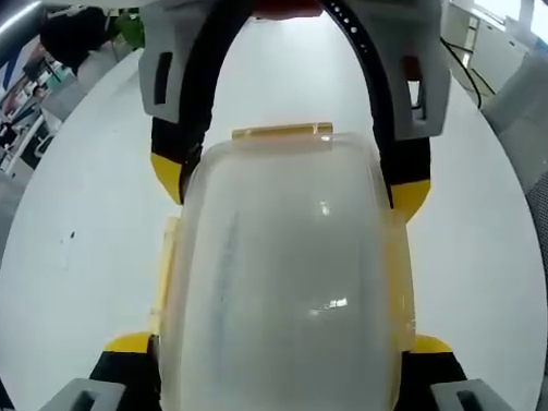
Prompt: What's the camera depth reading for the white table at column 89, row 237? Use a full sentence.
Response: The camera sees the white table at column 89, row 237 at a depth of 9.2 inches.

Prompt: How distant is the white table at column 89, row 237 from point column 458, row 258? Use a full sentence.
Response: Point column 458, row 258 and the white table at column 89, row 237 sit about 16.1 inches from each other.

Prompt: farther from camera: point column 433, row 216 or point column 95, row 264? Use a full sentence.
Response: Comparing point column 95, row 264 and point column 433, row 216, the more distant object is point column 95, row 264.

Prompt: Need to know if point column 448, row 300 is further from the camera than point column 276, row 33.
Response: no

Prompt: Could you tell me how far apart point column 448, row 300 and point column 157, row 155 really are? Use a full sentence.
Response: Point column 448, row 300 and point column 157, row 155 are 8.9 inches apart.

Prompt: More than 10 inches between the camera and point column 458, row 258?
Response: no

